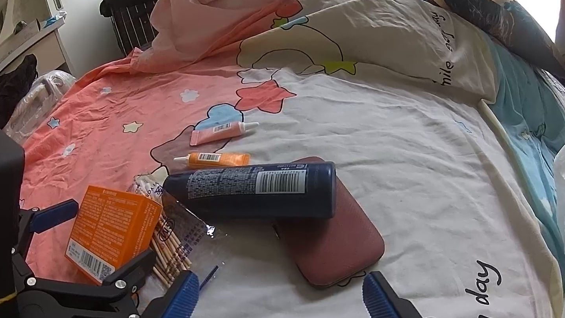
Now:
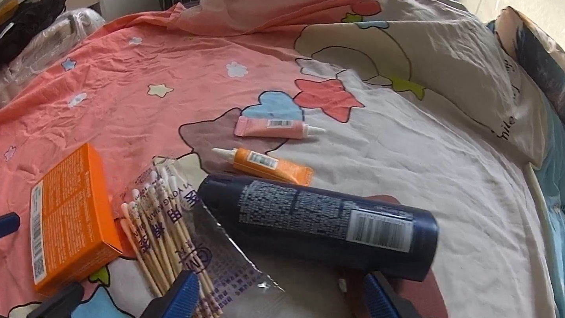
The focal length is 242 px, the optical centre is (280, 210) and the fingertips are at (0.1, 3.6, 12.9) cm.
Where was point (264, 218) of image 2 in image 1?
[202, 192]
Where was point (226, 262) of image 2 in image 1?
[184, 224]
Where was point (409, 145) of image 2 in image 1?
[339, 114]
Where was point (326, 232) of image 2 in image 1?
[241, 191]
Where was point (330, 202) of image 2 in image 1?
[244, 170]
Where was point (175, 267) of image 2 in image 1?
[154, 238]
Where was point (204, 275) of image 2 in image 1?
[172, 236]
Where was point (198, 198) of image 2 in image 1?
[163, 189]
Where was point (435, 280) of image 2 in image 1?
[364, 214]
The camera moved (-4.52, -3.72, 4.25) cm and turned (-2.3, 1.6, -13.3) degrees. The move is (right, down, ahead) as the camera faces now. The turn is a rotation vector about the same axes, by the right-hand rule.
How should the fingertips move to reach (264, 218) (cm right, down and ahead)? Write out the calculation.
In image 1: (202, 192)
Lens distortion: small
Without the rotation = (202, 192) rotated by (2.3, -1.6, 13.3) degrees = (202, 164)
Shift in x = 202 - 264 = -62 px
Pixels from centre = 202 - 280 = -78 px
Depth = (focal length * move right - pixels from centre * move ahead) / shift = (242 * (-4.52) - (-78) * 4.25) / (-62) = (-1093.84 - (-331.5)) / (-62) = -762.34 / (-62) = 12.3 cm
Right of the camera = (x - centre x) * depth / focal length = (264 - 280) * 12.3 / 242 = -0.8 cm
Down from the camera = (y - centre y) * depth / focal length = (218 - 210) * 12.3 / 242 = 0.4 cm
Offset = (right, down, depth) - fingertips = (-0.8, 0.4, 12.3) - (0.1, 3.6, 12.9) = (-0.9, -3.2, -0.6) cm
Between the fingers? no
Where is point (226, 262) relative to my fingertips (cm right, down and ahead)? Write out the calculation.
In image 1: (184, 224)
Lens distortion: small
Without the rotation = (184, 224) rotated by (2.3, -1.6, 13.3) degrees = (177, 191)
Shift in y = 191 - 262 = -71 px
Pixels from centre = 191 - 210 = -19 px
Depth = (focal length * move down - pixels from centre * move ahead) / shift = (242 * (-3.72) - (-19) * 4.25) / (-71) = (-900.24 - (-80.75)) / (-71) = -819.49 / (-71) = 11.5 cm
Right of the camera = (x - centre x) * depth / focal length = (226 - 280) * 11.5 / 242 = -2.6 cm
Down from the camera = (y - centre y) * depth / focal length = (262 - 210) * 11.5 / 242 = 2.5 cm
Offset = (right, down, depth) - fingertips = (-2.6, 2.5, 11.5) - (0.1, 3.6, 12.9) = (-2.7, -1.1, -1.4) cm
Between the fingers? maybe
